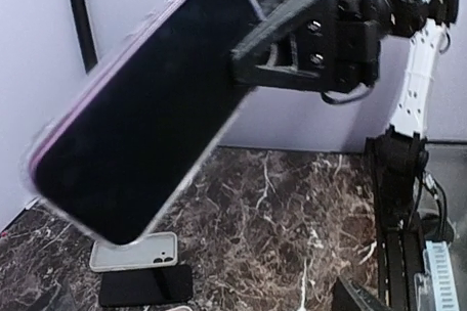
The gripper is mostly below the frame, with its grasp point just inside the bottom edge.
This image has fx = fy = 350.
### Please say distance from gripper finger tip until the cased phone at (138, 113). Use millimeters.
~91 mm

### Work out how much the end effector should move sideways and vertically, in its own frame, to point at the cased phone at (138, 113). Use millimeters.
29 mm to the left; 25 mm up

